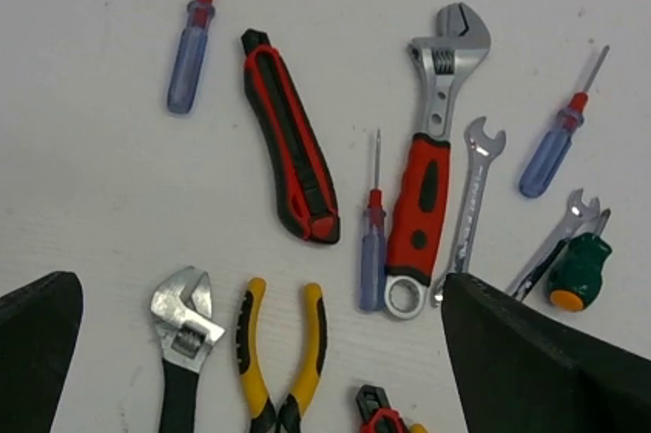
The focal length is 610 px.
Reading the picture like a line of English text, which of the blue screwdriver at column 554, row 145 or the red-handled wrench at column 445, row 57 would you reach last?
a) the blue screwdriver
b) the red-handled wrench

a)

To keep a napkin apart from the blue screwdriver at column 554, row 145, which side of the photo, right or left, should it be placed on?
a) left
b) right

a)

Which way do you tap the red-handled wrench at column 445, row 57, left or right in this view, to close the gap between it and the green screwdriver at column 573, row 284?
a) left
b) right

b)

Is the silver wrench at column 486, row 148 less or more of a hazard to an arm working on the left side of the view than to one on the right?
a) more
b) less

b)

